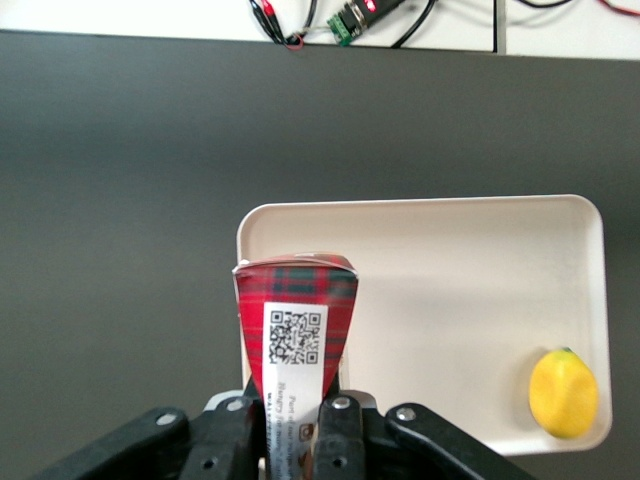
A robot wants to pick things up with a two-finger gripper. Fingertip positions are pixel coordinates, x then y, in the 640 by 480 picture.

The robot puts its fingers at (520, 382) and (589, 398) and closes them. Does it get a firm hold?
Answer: Yes

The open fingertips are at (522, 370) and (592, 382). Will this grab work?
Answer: Yes

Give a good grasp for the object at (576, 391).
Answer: [[536, 430], [582, 357]]

